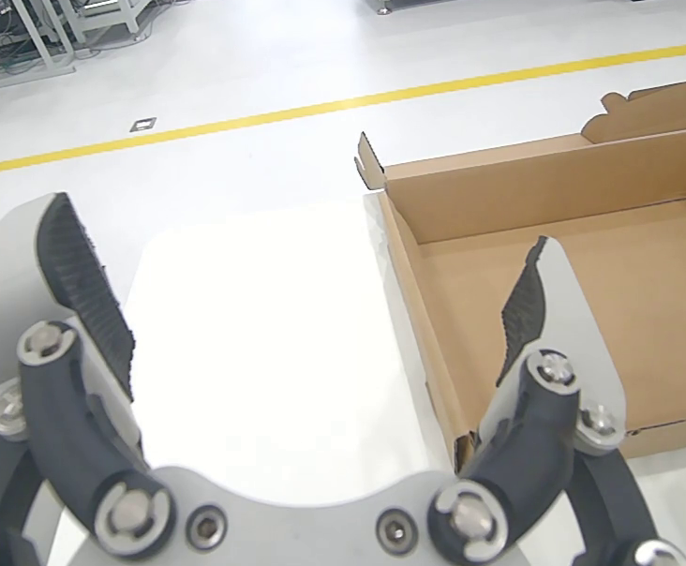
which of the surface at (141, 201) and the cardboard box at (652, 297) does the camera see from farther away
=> The surface at (141, 201)
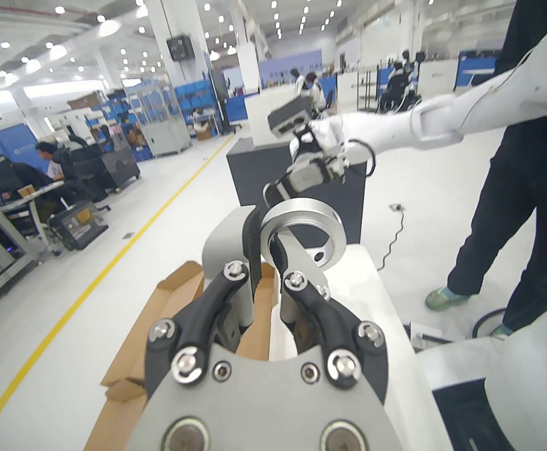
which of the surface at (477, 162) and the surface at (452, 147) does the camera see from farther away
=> The surface at (452, 147)
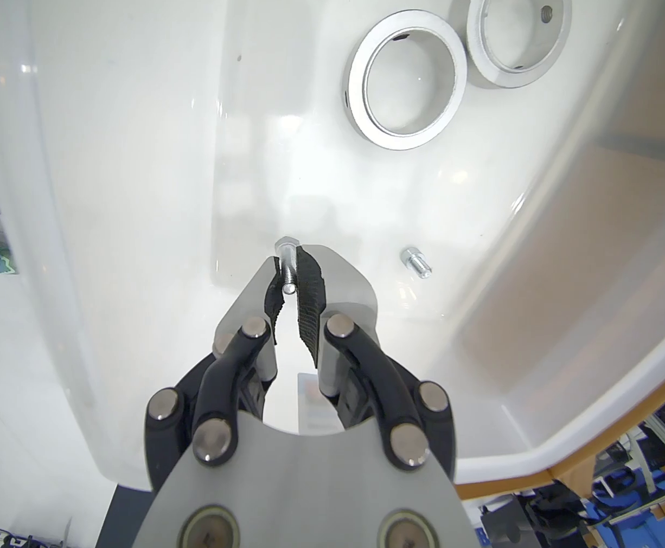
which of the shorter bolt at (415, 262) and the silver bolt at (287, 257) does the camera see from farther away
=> The shorter bolt
